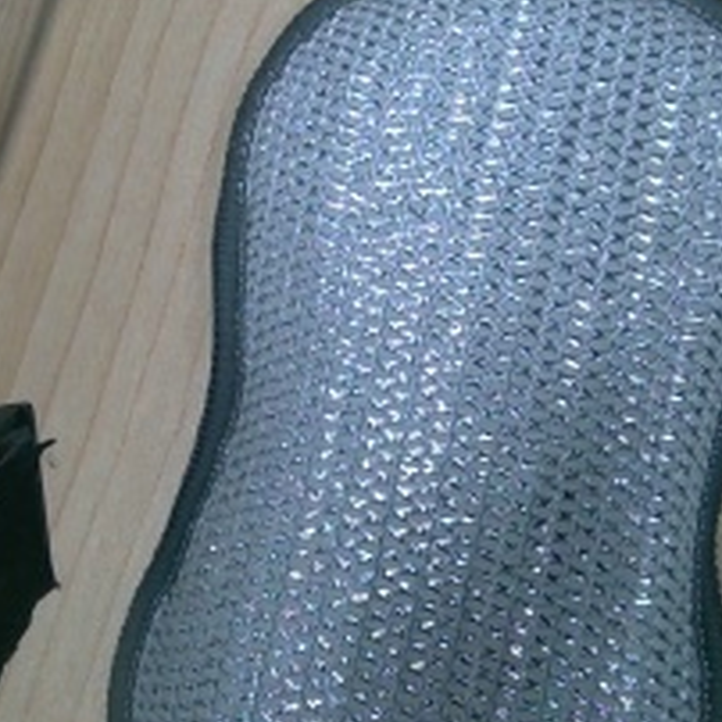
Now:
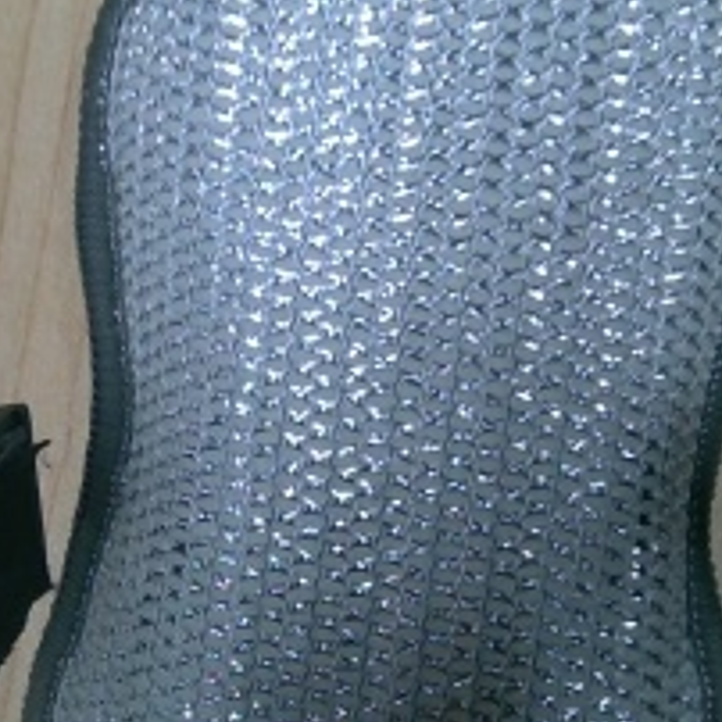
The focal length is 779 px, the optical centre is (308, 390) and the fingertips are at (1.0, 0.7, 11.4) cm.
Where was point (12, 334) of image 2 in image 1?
[146, 330]
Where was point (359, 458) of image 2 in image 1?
[425, 441]
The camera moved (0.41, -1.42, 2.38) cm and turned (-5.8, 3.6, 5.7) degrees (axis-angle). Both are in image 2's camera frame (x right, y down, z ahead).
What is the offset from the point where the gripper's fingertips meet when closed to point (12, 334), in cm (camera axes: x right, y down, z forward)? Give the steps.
Same point in image 1: (146, 330)
Lens distortion: small
Without the rotation = (146, 330) rotated by (5.8, -3.6, -5.7) degrees = (83, 268)
Parallax in x = 83 - 12 = 71 px
Pixels from centre = 83 - 308 = -225 px
Depth = (focal length × move right - pixels from centre × move ahead) / parallax = (779 × 0.41 - (-225) × 2.38) / 71 = (319.39 - (-535.5)) / 71 = 854.89 / 71 = 12.0 cm
Right of the camera = (x - centre x) × depth / focal length = (12 - 308) × 12.0 / 779 = -4.6 cm
Down from the camera = (y - centre y) × depth / focal length = (334 - 390) × 12.0 / 779 = -0.9 cm
From the fingertips = (right, down, depth) - fingertips = (-4.6, -0.9, 12.0) - (1.0, 0.7, 11.4) = (-5.6, -1.6, 0.6) cm
Would closing now pinch that exact spot? no
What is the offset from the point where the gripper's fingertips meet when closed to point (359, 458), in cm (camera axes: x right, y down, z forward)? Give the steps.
Same point in image 1: (425, 441)
Lens distortion: small
Without the rotation = (425, 441) rotated by (5.8, -3.6, -5.7) degrees = (376, 353)
Parallax in y = 353 - 458 = -105 px
Pixels from centre = 353 - 390 = -37 px
Depth = (focal length × move down - pixels from centre × move ahead) / parallax = (779 × (-1.42) - (-37) × 2.38) / (-105) = (-1106.18 - (-88.06)) / (-105) = -1018.12 / (-105) = 9.7 cm
Right of the camera = (x - centre x) × depth / focal length = (359 - 308) × 9.7 / 779 = 0.6 cm
Down from the camera = (y - centre y) × depth / focal length = (458 - 390) × 9.7 / 779 = 0.8 cm
From the fingertips = (right, down, depth) - fingertips = (0.6, 0.8, 9.7) - (1.0, 0.7, 11.4) = (-0.4, 0.1, -1.7) cm
Would closing now pinch that exact spot? yes
